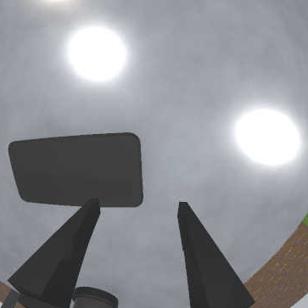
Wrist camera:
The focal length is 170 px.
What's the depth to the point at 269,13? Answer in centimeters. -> That's 12 cm.
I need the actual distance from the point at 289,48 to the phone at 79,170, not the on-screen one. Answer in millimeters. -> About 279 mm.
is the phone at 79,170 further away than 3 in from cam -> Yes
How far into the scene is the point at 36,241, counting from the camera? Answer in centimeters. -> Its depth is about 20 cm.
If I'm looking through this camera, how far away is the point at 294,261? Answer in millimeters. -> 1160 mm from the camera.
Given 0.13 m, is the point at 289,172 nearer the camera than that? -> No
